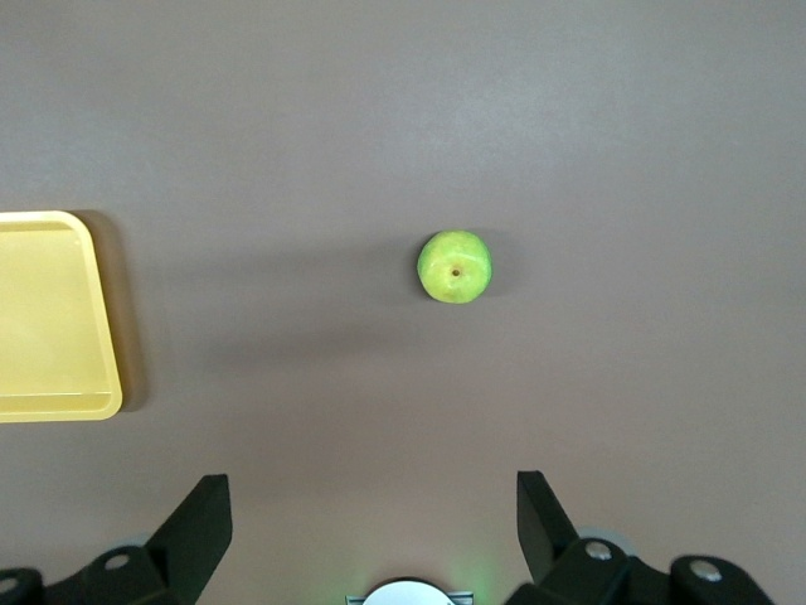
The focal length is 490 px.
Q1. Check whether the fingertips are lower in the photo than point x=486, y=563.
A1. No.

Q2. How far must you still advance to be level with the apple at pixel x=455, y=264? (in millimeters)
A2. That'd be 363 mm.

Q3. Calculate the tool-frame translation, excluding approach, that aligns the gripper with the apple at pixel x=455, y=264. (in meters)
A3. Move 0.067 m to the right and 0.061 m up.

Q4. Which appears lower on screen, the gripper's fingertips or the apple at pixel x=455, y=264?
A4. The gripper's fingertips are lower in the picture.

